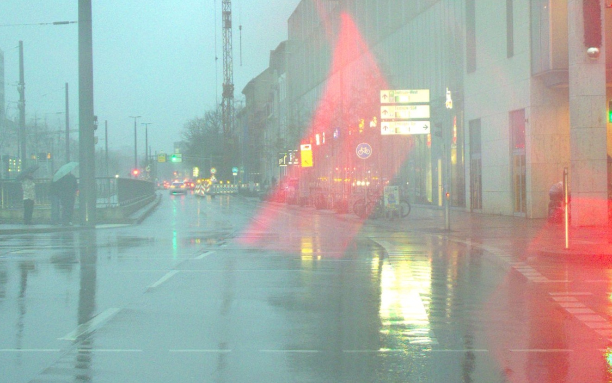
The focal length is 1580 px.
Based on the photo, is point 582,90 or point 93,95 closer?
point 93,95

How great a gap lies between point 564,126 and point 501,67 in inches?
287

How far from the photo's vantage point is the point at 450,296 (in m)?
56.8

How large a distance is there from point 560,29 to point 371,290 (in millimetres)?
12727

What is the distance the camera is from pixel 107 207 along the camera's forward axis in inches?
1789

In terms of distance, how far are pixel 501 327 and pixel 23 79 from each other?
23.5 metres

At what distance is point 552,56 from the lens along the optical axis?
56.2 meters

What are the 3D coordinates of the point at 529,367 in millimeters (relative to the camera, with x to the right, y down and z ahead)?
(7892, 6193, 56189)

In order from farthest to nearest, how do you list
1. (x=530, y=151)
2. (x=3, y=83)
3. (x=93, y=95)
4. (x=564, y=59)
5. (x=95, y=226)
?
(x=530, y=151), (x=564, y=59), (x=93, y=95), (x=95, y=226), (x=3, y=83)

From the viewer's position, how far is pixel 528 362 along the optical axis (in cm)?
5618

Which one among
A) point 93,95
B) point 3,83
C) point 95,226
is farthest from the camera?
point 93,95

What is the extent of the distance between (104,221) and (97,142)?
7.48ft

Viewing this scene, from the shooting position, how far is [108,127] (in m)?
45.4

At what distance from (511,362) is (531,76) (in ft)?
34.0

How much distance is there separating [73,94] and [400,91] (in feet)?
64.0

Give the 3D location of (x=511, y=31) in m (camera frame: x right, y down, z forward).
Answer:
(7.24, -5.61, 56.05)

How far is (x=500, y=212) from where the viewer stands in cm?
5845

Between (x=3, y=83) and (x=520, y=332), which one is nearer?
(x=3, y=83)

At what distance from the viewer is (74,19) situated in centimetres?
3952

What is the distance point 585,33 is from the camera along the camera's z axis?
45682 mm

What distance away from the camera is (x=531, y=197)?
54.5 m

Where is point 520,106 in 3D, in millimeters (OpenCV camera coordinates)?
(7369, -2904, 54618)

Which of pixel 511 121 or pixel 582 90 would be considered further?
pixel 511 121
